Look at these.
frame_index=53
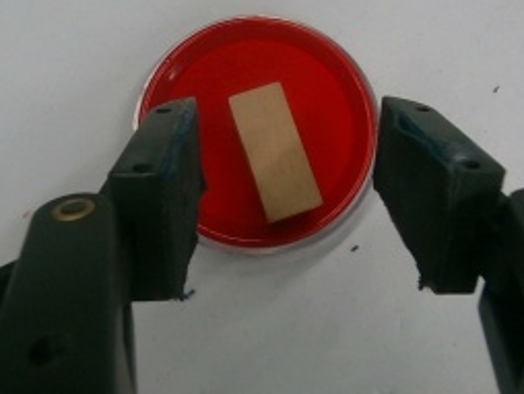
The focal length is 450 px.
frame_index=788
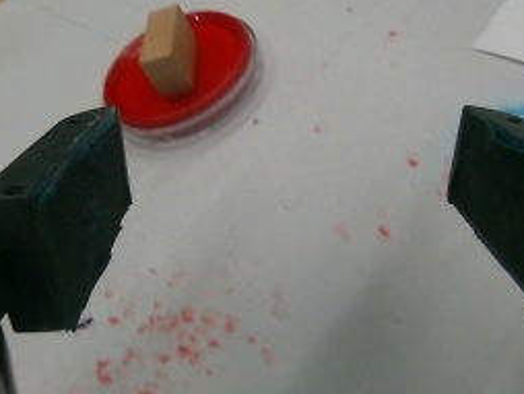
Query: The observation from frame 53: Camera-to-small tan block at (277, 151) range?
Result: Somewhere near 11.6 centimetres.
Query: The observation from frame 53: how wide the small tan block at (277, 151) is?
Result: 1.4 centimetres wide.
